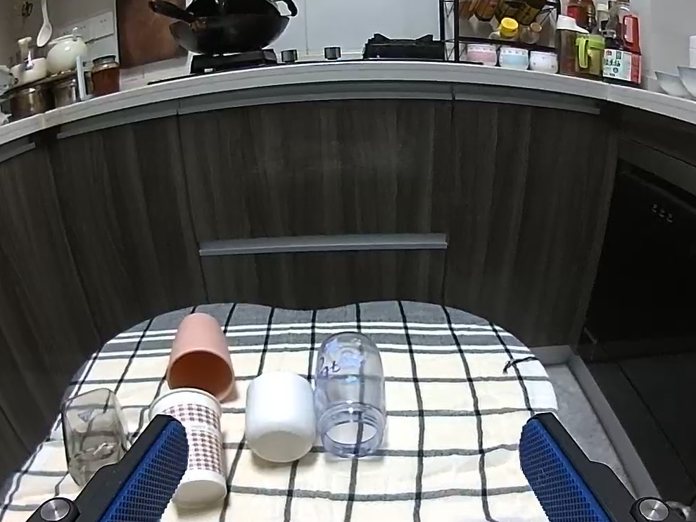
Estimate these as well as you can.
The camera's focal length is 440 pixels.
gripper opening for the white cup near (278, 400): 6.2 centimetres
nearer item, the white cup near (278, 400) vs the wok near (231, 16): The white cup
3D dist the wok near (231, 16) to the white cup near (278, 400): 93.3 centimetres
